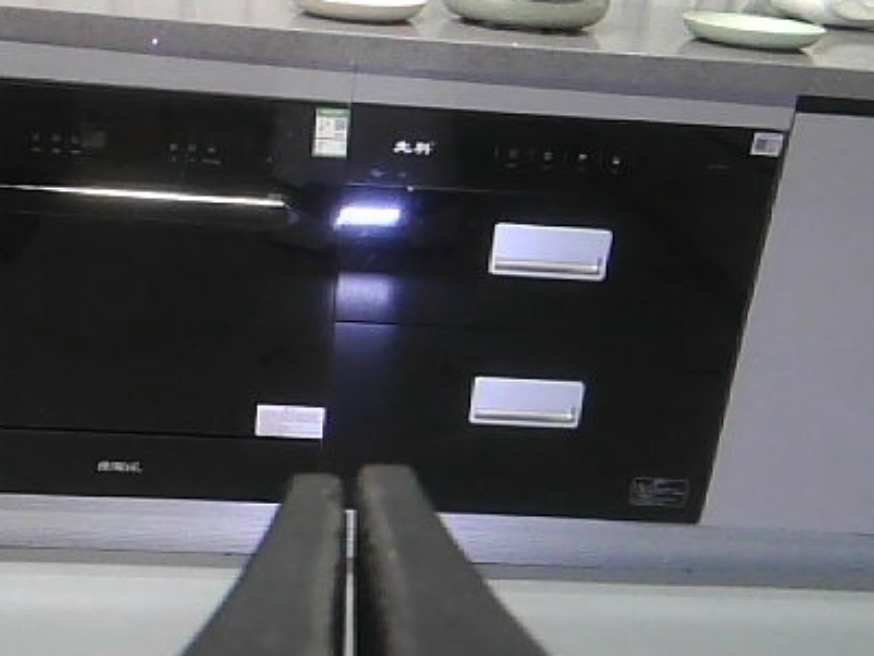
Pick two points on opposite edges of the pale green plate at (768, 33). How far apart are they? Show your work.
True span: about 17.9 cm
Opposite edges: (686, 24), (820, 39)
Apparent span = sqrt((820 - 686)^2 + (39 - 24)^2) = 135 px
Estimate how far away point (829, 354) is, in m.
1.575
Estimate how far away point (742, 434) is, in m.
1.620
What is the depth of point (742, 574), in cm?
171.5
